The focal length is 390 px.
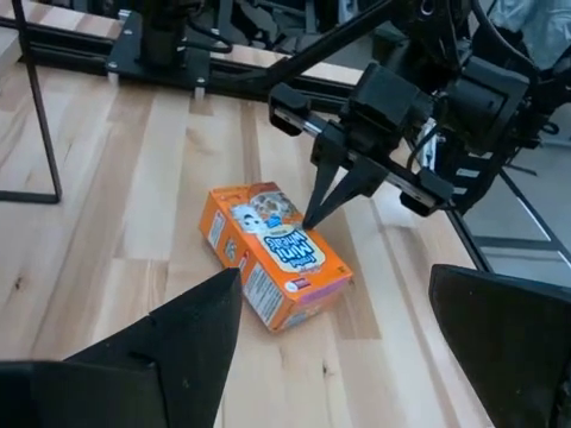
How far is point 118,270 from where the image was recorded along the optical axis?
1.025ft

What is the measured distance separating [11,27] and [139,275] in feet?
0.62

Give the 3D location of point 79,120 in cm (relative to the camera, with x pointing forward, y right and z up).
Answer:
(43.6, -23.0, 10.4)

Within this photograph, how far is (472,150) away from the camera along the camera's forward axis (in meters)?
0.37

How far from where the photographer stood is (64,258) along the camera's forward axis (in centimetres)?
30.8

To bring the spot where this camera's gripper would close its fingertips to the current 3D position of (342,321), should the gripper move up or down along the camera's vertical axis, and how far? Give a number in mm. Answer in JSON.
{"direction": "down", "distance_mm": 72}

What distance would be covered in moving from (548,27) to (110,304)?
253.8cm

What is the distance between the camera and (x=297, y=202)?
0.43 meters

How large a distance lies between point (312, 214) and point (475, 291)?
0.26 metres

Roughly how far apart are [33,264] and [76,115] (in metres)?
0.21

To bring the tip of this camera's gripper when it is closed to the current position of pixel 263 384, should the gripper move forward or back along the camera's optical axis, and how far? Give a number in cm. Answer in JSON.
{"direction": "forward", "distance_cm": 16.5}

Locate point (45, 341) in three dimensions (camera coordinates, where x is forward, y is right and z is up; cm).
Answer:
(26.0, -16.0, -8.6)

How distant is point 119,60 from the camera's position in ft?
1.64

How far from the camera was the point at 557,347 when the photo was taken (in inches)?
2.32

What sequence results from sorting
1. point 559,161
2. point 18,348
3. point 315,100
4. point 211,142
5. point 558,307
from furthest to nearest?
point 559,161 > point 315,100 > point 211,142 > point 18,348 > point 558,307

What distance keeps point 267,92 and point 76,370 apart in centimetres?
55.0

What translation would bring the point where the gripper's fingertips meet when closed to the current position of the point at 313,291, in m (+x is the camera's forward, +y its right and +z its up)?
(0.178, 0.007, -0.038)

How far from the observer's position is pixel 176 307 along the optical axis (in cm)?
8.0

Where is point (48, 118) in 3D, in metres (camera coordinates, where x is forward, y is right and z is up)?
(0.425, -0.257, 0.104)

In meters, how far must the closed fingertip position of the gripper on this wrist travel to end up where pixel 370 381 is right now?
0.22

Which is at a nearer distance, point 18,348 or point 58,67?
point 18,348

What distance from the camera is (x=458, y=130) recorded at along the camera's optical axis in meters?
0.35

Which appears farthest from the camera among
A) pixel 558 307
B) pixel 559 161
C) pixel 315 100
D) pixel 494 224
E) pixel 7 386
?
pixel 559 161

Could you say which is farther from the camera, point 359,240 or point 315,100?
point 315,100

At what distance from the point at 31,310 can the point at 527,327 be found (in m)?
0.30

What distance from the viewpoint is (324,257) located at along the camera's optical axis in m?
0.32

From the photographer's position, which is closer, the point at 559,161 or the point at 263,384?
the point at 263,384
